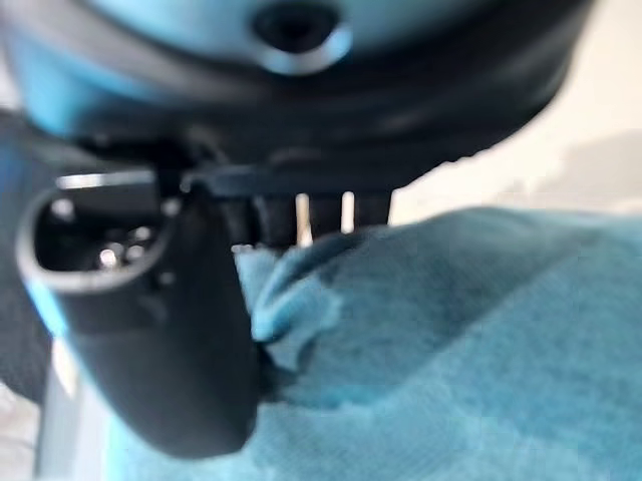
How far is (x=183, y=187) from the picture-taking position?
0.060 m

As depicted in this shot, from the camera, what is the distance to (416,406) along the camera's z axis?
7.9 cm

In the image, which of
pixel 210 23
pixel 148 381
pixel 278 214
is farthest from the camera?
pixel 278 214

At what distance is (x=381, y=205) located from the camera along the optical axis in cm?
11.2

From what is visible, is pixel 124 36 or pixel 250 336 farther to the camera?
pixel 250 336

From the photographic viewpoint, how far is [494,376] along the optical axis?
7.7cm

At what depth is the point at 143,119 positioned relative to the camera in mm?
51

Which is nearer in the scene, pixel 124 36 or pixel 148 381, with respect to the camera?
pixel 124 36

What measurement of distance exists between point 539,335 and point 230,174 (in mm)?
86

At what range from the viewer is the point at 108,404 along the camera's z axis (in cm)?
6.7

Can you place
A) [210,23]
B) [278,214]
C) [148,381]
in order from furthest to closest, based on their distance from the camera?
1. [278,214]
2. [148,381]
3. [210,23]

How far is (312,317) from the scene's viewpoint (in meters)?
0.087

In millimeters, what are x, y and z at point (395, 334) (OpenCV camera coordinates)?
(21, 23, 83)

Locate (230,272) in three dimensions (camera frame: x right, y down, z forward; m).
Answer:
(-0.021, 0.005, 0.069)

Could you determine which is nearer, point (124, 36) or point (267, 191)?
point (124, 36)

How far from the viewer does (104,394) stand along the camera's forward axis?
0.213ft

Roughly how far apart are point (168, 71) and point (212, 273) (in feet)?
0.120

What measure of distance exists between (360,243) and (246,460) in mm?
70

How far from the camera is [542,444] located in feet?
0.242

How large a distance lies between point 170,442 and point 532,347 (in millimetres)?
93

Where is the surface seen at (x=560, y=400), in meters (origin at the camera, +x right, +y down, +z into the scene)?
(0.059, 0.037, 0.074)

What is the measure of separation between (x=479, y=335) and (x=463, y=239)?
27mm
